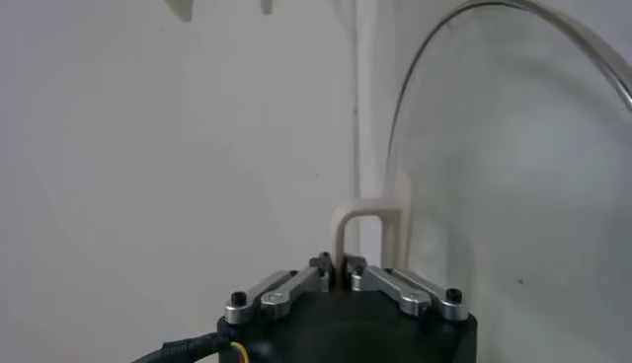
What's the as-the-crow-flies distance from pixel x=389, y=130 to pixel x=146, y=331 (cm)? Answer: 53cm
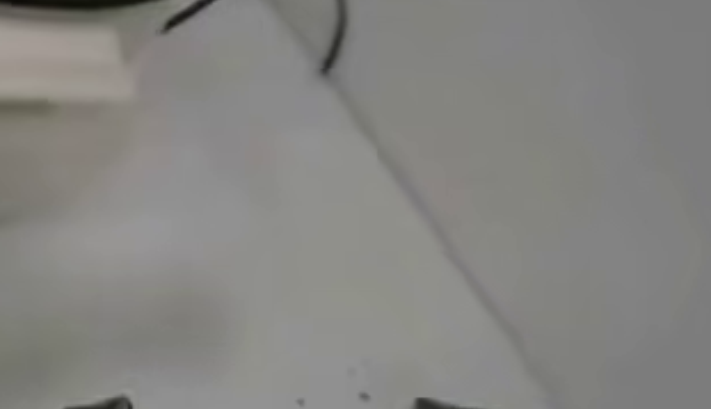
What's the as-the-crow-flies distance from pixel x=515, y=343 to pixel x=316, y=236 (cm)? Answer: 16cm
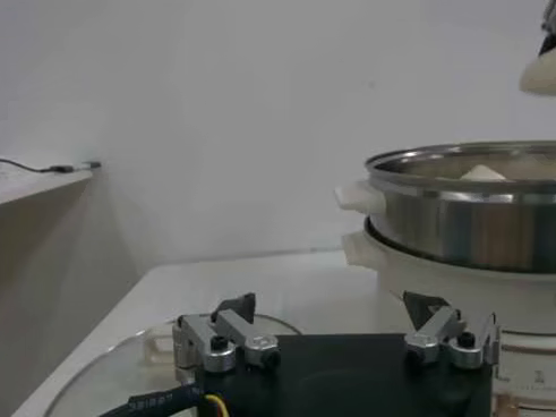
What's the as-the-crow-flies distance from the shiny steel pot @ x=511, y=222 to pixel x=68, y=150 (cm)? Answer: 77cm
